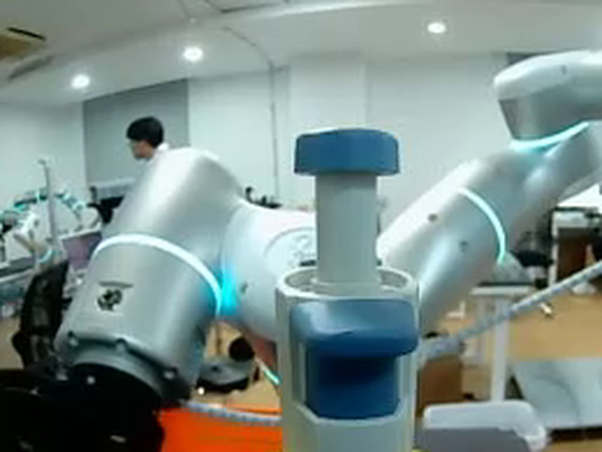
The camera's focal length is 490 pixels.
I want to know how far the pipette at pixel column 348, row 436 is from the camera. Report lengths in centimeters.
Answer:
The pipette at pixel column 348, row 436 sits about 8.3 cm away.
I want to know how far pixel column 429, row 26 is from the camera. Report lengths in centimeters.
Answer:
Pixel column 429, row 26 sits about 412.0 cm away.
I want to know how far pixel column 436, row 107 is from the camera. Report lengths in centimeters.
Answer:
Pixel column 436, row 107 sits about 505.0 cm away.
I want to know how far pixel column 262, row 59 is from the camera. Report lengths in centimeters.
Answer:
Pixel column 262, row 59 sits about 509.6 cm away.
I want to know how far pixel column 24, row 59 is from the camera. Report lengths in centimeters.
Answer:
Pixel column 24, row 59 sits about 397.9 cm away.
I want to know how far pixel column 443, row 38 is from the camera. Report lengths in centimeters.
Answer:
Pixel column 443, row 38 sits about 443.2 cm away.
